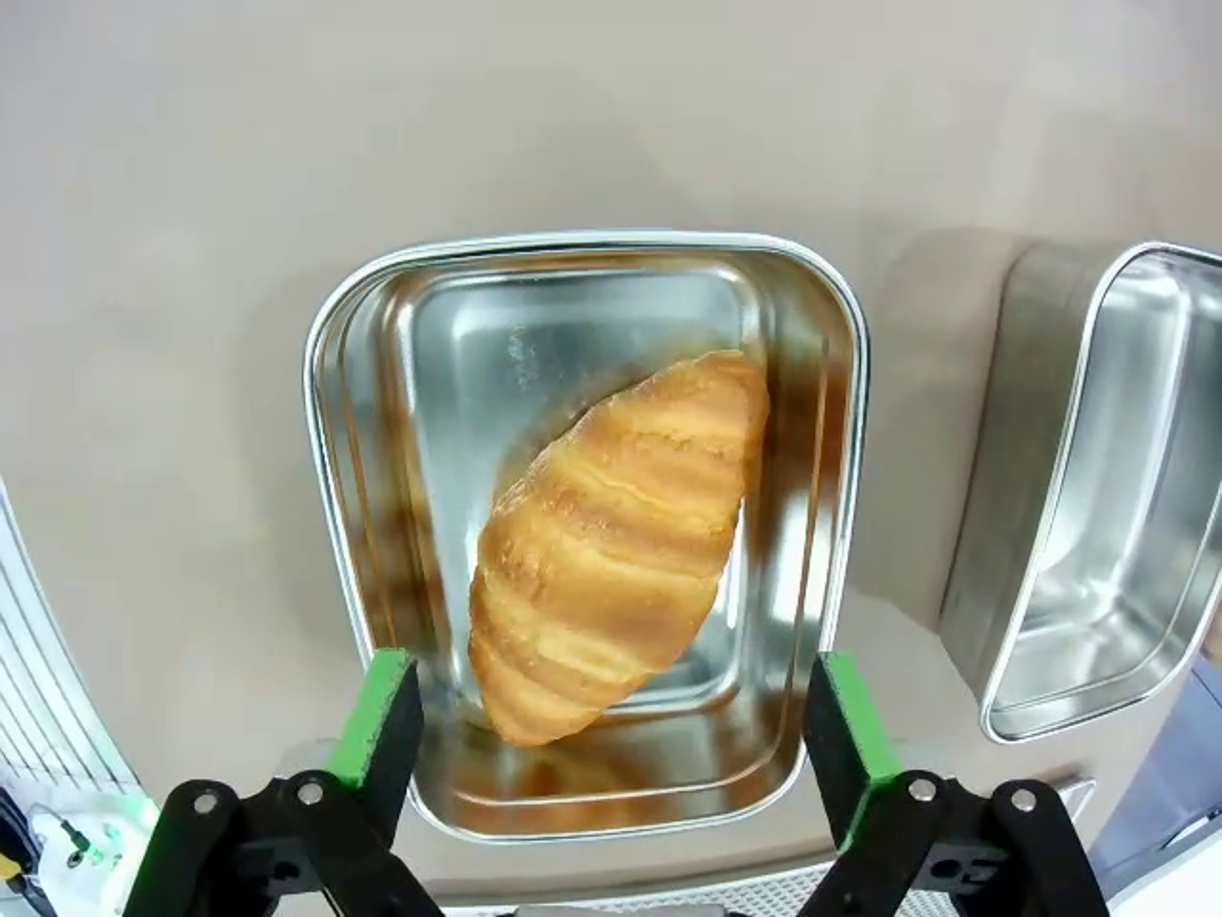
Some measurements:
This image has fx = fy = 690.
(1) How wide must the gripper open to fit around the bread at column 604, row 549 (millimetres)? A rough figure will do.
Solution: ~67 mm
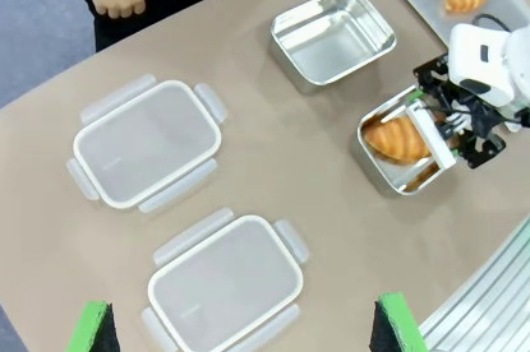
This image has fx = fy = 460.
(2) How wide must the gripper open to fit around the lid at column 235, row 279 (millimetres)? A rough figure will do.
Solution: ~132 mm
